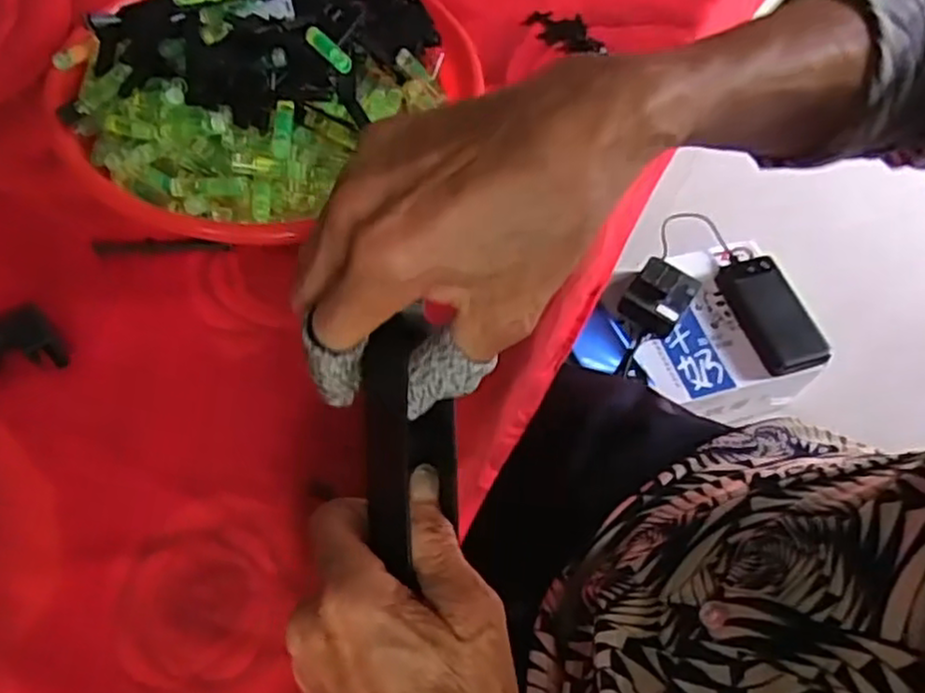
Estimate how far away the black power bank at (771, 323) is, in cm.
85.4
